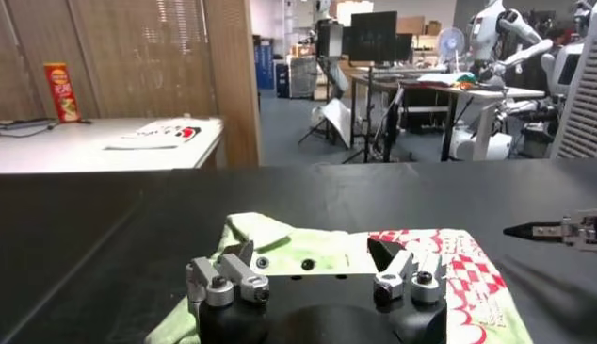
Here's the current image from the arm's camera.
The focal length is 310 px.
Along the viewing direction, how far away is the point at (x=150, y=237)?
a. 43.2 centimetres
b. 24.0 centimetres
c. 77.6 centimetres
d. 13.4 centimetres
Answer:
a. 43.2 centimetres
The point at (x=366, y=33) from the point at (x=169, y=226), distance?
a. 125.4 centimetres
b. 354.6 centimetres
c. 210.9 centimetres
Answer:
c. 210.9 centimetres
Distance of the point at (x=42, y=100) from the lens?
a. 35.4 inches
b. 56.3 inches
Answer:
b. 56.3 inches
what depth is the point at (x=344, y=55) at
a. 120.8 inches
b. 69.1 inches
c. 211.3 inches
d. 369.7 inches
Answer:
a. 120.8 inches
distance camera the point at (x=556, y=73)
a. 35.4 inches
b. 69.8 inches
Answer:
b. 69.8 inches
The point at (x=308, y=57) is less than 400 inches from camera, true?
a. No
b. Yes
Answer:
b. Yes
